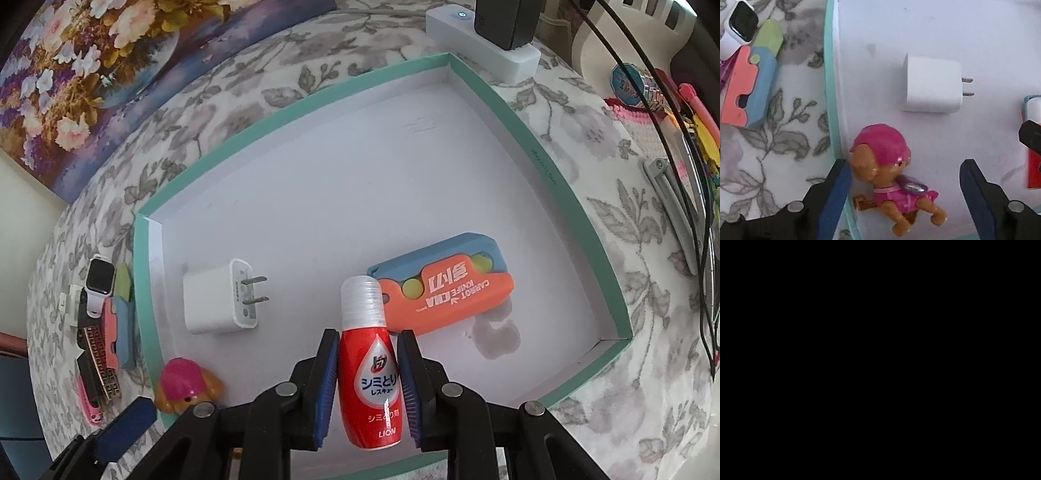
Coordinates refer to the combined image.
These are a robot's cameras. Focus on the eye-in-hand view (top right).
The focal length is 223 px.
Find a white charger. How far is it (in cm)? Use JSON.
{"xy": [930, 84], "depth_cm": 15.9}
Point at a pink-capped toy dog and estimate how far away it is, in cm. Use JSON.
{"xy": [894, 177], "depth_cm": 14.0}
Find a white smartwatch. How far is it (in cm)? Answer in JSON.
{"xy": [734, 32], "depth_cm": 13.9}
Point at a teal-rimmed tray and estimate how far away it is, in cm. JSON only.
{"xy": [832, 61], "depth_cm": 15.8}
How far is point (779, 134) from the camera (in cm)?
16.2
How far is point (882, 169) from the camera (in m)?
0.13
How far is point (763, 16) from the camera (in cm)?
18.2
